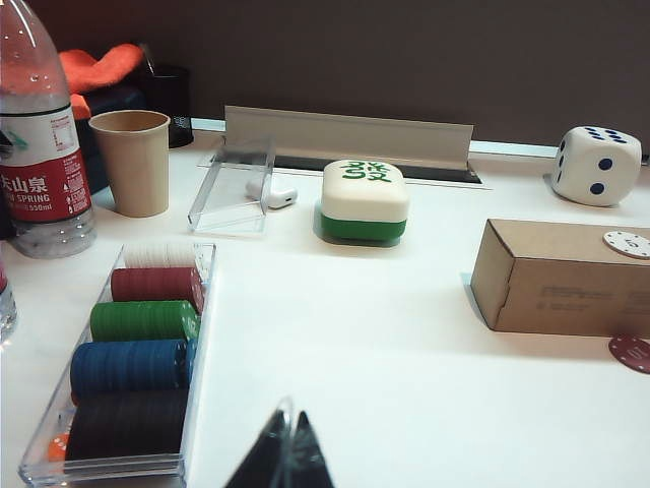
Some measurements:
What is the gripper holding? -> Nothing
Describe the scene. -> A white tabletop holds a clear tray of colored poker chips, a water bottle, a tan cup and a clear plastic lid or case. A cream and green block with green markings sits near the middle, with a brown cardboard box and a large white die to the right. Dark gripper tips show at the bottom edge.
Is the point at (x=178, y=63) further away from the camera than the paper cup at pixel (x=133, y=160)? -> yep
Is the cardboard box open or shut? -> Shut
